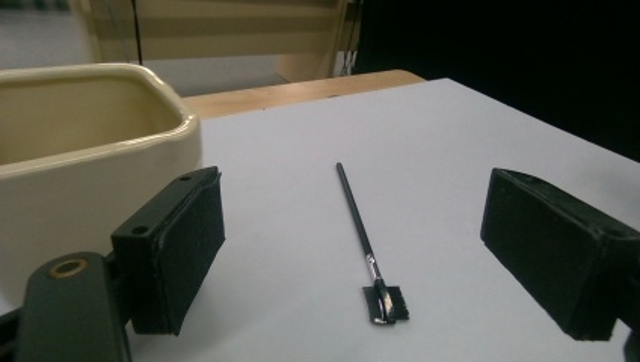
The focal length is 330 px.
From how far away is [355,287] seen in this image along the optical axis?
214 millimetres

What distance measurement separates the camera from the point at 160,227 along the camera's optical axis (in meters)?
0.067

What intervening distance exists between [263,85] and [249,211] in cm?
207.8

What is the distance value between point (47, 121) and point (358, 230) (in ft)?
0.654

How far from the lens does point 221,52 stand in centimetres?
154.5

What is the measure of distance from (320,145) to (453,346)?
0.730 ft

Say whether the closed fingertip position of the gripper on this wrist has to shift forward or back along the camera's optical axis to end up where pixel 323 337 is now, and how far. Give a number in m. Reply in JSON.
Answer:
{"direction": "forward", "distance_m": 0.072}

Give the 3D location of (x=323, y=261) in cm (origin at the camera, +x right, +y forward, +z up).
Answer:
(0.3, 22.6, -5.6)

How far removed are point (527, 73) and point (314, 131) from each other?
977 mm

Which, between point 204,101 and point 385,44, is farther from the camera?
point 385,44

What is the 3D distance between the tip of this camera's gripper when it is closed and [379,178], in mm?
213

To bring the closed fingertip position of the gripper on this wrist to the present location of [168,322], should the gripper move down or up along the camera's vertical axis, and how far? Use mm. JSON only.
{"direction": "down", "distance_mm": 28}

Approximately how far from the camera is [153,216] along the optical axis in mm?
71

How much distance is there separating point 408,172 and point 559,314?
0.878 ft

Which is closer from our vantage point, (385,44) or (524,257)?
(524,257)

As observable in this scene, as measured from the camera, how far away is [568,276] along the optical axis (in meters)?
0.070

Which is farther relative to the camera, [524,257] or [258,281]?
[258,281]

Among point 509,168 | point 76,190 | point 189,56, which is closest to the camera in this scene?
point 76,190

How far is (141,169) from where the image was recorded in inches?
4.62

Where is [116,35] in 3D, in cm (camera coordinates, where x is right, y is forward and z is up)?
(-78.6, 125.7, 56.5)

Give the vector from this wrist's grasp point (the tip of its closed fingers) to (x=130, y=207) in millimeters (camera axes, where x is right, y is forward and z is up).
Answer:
(-81, 10, -8)

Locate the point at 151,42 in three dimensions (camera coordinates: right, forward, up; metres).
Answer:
(-0.696, 1.344, 0.572)

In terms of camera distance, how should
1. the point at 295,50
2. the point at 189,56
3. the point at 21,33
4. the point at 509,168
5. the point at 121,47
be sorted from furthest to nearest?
the point at 21,33 → the point at 295,50 → the point at 189,56 → the point at 121,47 → the point at 509,168

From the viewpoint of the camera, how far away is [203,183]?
90 millimetres

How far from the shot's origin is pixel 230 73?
2276 millimetres

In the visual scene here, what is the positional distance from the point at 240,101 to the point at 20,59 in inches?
94.03

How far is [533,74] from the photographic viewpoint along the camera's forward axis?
101.6 cm
